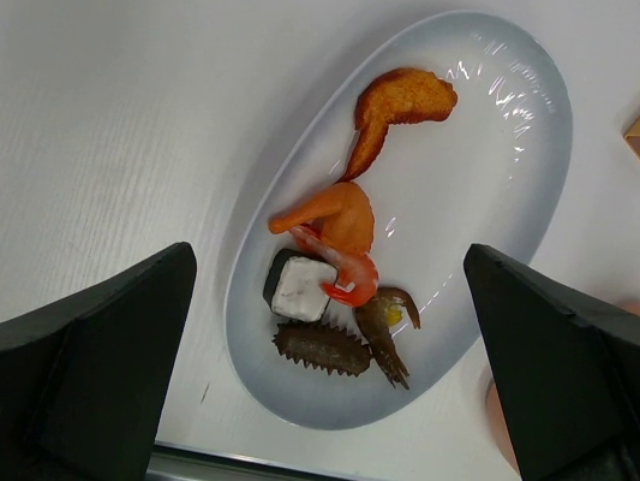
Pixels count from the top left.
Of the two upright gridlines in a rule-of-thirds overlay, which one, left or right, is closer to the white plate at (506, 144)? Right
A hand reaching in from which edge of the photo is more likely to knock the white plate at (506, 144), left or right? Right
